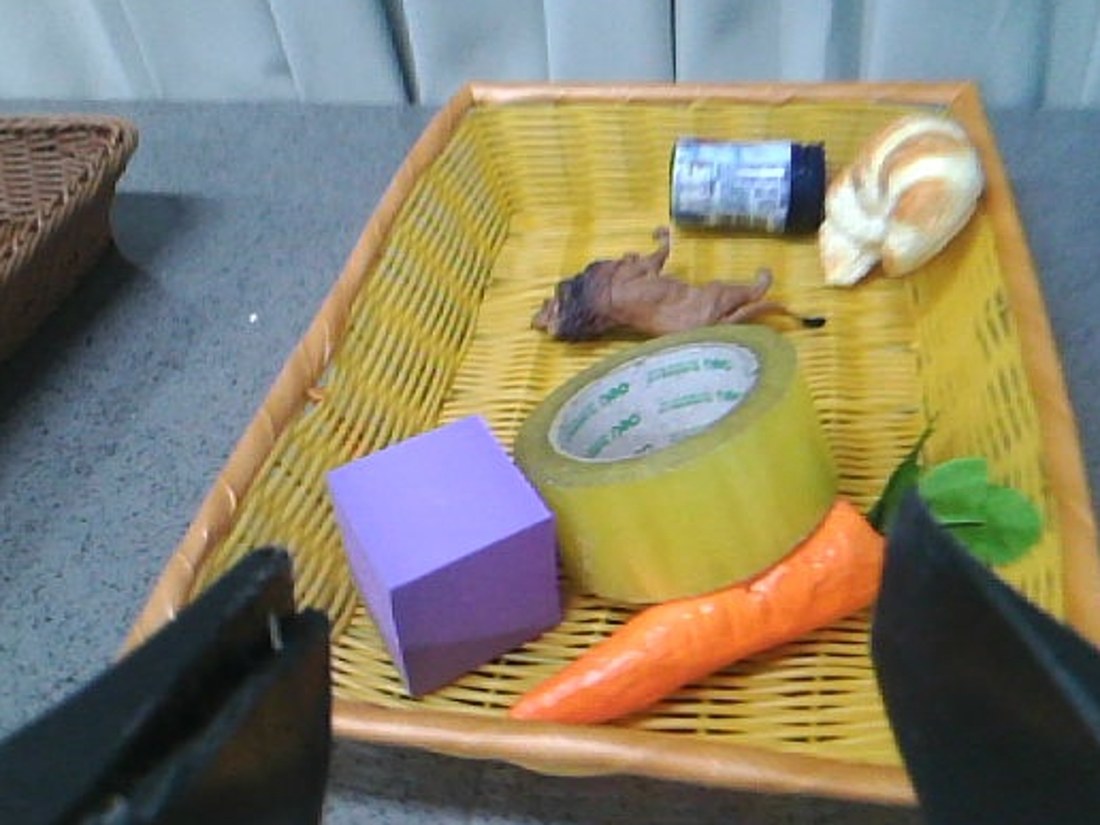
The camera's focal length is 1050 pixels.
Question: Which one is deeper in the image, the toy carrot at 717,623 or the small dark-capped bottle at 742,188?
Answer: the small dark-capped bottle

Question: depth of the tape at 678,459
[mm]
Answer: 335 millimeters

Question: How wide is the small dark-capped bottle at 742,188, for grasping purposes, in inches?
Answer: 1.9 inches

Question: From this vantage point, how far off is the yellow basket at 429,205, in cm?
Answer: 52.8 centimeters

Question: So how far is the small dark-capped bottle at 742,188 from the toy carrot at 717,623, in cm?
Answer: 27.7 centimeters

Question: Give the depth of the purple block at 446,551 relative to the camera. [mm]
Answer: 322 millimeters

